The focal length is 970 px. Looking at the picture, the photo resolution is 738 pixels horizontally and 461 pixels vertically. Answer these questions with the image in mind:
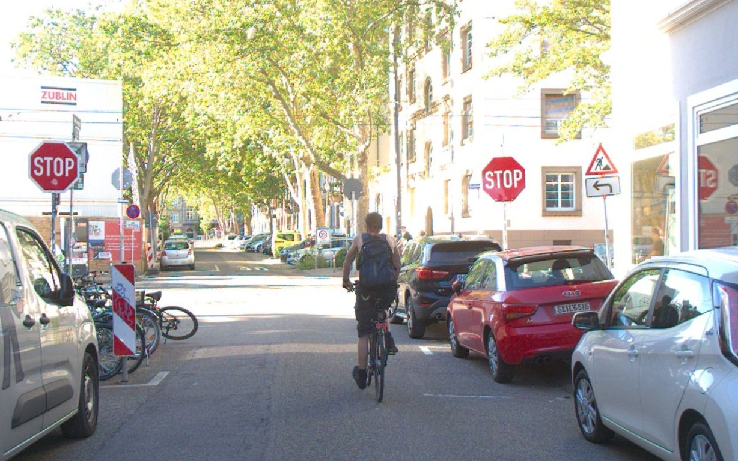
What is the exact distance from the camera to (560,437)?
781cm

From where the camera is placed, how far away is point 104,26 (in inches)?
1730

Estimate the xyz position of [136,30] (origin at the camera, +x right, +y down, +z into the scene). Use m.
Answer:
(-10.53, -8.63, 43.60)

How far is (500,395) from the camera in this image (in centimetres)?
1001

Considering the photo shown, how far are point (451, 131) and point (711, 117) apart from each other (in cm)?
3378

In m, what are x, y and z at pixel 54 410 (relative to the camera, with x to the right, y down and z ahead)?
(-2.15, 1.17, 6.53)

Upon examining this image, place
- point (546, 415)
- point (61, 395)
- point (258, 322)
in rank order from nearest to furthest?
point (61, 395) < point (546, 415) < point (258, 322)

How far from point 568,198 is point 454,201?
5.92 metres

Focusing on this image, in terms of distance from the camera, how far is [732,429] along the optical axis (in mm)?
5204

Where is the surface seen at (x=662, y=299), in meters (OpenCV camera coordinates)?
(1.92, 0.43, 6.46)

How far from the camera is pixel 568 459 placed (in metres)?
7.09

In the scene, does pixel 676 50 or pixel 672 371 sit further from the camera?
pixel 676 50

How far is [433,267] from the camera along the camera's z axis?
15735 mm

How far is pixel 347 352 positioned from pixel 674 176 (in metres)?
6.53

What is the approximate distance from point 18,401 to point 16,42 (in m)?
75.9

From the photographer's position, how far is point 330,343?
1460 centimetres

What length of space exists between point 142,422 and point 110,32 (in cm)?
3835

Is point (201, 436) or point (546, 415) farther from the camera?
point (546, 415)

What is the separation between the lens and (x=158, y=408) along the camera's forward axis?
9.08 meters

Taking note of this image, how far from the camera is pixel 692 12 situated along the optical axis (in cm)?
1417

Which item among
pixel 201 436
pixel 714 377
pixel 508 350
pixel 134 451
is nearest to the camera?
pixel 714 377

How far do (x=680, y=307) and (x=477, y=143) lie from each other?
121 feet

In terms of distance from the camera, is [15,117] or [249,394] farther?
[15,117]
